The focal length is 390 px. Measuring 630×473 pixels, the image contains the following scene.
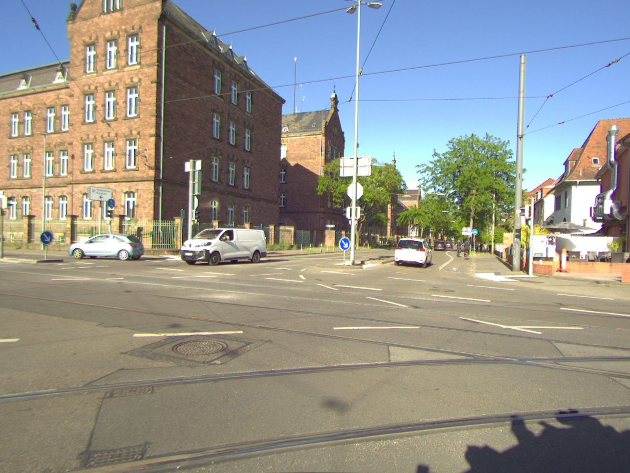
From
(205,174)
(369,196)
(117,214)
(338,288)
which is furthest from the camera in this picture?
(369,196)

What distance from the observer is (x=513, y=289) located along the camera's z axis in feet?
41.7

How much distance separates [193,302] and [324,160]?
54.3m

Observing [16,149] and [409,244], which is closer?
[409,244]

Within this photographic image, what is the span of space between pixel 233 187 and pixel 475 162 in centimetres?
3181

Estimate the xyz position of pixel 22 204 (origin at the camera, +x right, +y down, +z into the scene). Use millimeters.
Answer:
(-27431, -2887, 36519)

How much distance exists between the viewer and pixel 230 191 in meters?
38.0

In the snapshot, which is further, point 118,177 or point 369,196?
point 369,196

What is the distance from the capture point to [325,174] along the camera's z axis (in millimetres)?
61371

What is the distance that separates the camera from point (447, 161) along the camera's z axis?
53.1 m

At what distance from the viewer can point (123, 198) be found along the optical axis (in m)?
29.9

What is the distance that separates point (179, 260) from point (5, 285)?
12323 mm

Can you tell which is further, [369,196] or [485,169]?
[369,196]

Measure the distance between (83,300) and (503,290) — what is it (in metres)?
11.5

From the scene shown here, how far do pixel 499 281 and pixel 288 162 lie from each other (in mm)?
49771

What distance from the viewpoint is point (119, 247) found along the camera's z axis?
21.7m

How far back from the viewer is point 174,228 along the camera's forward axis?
2850cm

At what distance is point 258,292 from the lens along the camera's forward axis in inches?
402

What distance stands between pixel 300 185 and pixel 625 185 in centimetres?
4429

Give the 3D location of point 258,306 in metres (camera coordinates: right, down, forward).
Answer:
(-1.20, 1.43, 8.29)

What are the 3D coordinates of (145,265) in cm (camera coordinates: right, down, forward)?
(-790, 132, 1808)

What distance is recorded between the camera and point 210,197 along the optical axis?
35000 millimetres

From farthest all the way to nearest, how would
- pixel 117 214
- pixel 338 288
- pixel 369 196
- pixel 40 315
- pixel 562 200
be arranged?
pixel 369 196
pixel 562 200
pixel 117 214
pixel 338 288
pixel 40 315
